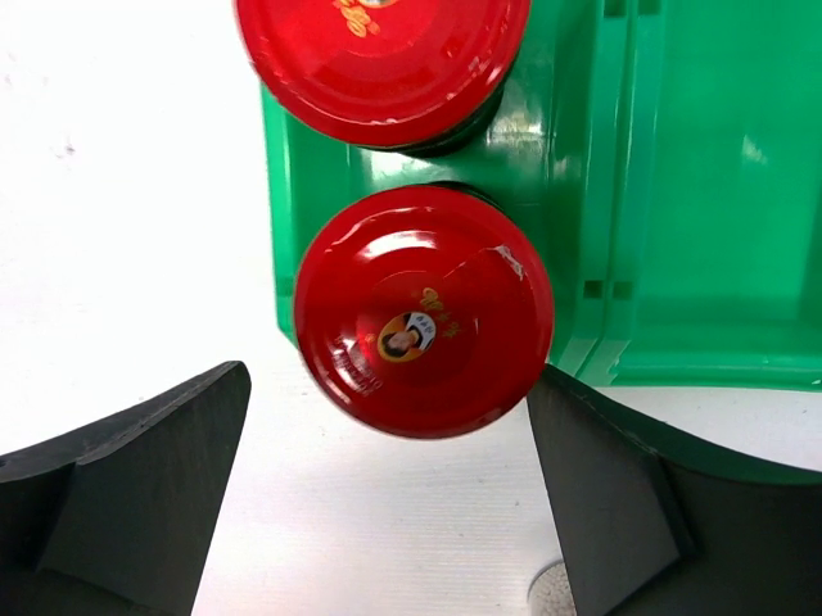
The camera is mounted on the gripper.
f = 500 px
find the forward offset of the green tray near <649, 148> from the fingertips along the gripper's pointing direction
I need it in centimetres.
The gripper's remaining advance to be level with the green tray near <649, 148> is 6.2 centimetres.
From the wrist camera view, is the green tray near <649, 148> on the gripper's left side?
nope
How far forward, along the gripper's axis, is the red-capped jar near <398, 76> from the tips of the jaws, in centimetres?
Measured along the approach axis, the fingertips are short of the red-capped jar near <398, 76> by 2.9 centimetres.
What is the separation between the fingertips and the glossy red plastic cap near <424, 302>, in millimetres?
The straight-line distance between the gripper tips and the glossy red plastic cap near <424, 302> is 36 millimetres.
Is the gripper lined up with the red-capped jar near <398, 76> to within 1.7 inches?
nope
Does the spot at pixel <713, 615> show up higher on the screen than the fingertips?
Nope.
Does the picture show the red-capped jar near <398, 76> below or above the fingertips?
The red-capped jar near <398, 76> appears above the fingertips in the picture.
